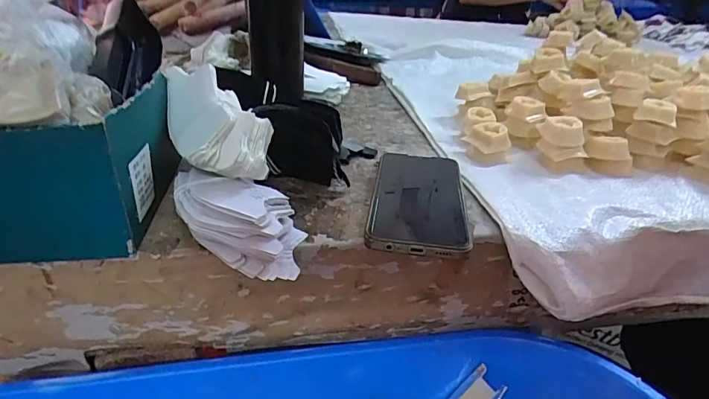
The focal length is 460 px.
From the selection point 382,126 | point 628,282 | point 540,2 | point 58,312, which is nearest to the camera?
point 58,312

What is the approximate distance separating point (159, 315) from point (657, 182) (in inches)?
18.44

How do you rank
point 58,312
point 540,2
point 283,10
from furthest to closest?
point 540,2, point 283,10, point 58,312

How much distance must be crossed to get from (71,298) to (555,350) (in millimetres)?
366

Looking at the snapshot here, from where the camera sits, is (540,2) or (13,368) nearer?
(13,368)

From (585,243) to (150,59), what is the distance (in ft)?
1.25

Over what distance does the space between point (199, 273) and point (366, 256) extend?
120 millimetres

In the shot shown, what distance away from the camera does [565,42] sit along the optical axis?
2.099 ft

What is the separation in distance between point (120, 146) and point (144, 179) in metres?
0.04

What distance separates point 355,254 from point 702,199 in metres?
0.33

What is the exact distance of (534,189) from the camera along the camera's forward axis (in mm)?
423

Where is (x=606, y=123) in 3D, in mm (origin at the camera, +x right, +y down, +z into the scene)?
(274, -82, 497)

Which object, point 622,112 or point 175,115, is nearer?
point 175,115

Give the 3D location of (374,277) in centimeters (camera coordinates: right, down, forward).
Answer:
(1.5, 6.0, 34.9)

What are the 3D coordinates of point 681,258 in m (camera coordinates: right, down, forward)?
(0.279, 0.051, 0.390)

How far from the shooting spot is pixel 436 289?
1.195ft

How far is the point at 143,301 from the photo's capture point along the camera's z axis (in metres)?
0.33

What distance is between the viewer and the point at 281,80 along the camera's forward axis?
0.56 meters

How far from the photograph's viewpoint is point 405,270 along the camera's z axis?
35.2 centimetres

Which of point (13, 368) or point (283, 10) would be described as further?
point (283, 10)

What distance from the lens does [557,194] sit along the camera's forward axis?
0.42 meters

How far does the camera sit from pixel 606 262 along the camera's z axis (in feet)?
1.15

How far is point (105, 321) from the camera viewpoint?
0.33m
